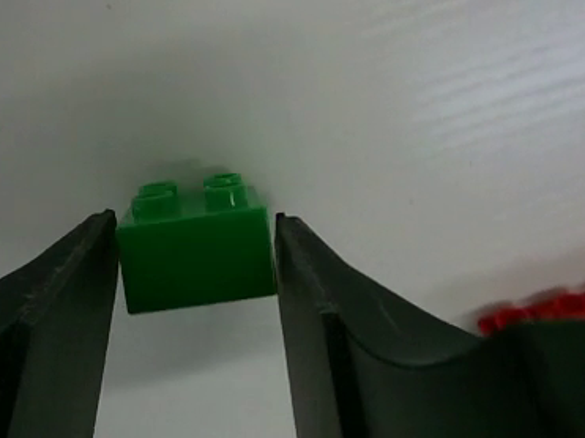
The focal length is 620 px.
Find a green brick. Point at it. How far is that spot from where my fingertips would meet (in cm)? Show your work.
Where the fingertips would meet: at (193, 225), depth ≈ 14.9 cm
Green brick: at (193, 243), depth ≈ 13.8 cm
Forward = object depth - fingertip depth = 13.8 - 14.9 = -1.1 cm
Right of the fingertips ≈ 0.0 cm
Down from the fingertips ≈ 0.3 cm
Straight-line distance = sqrt(forward^2 + right^2 + down^2) = sqrt((-1.1)^2 + 0.0^2 + 0.3^2) = 1.1 cm
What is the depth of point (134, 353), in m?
0.182
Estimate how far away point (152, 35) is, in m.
0.142
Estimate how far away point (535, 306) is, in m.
0.174
